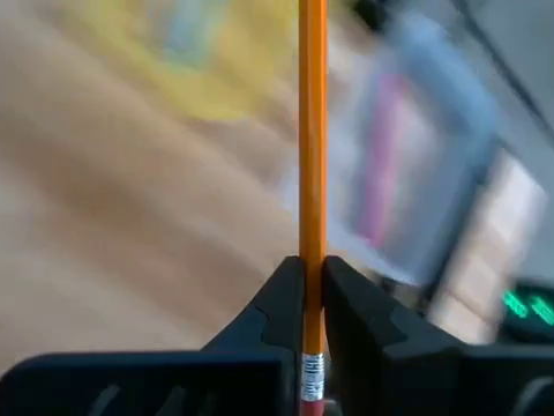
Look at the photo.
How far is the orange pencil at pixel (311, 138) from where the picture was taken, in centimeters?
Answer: Approximately 9.8 cm
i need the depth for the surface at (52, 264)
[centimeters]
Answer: Approximately 23.8 cm
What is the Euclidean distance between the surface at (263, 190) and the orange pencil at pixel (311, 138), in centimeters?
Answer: Approximately 21.1 cm
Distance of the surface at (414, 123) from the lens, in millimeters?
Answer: Approximately 384 mm
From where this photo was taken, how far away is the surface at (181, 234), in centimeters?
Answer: Approximately 27.7 cm
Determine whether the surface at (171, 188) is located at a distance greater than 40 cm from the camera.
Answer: No
